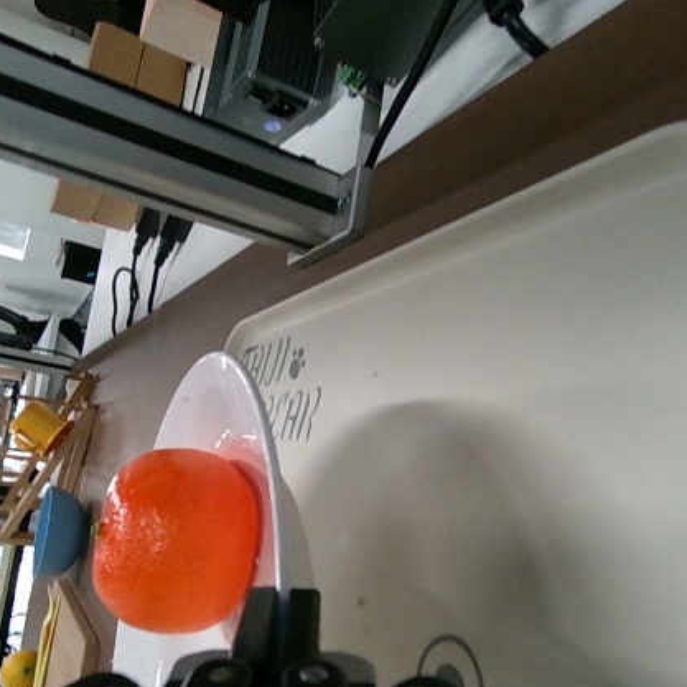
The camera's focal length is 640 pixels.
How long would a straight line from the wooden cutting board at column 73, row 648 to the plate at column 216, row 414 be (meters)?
The distance is about 0.635 meters.

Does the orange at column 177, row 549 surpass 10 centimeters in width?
No

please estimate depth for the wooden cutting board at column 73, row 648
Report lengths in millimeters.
Roughly 763 millimeters.

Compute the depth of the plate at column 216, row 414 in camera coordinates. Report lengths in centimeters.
Roughly 26.5 centimeters from the viewpoint.

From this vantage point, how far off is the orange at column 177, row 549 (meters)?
0.223 meters, roughly.

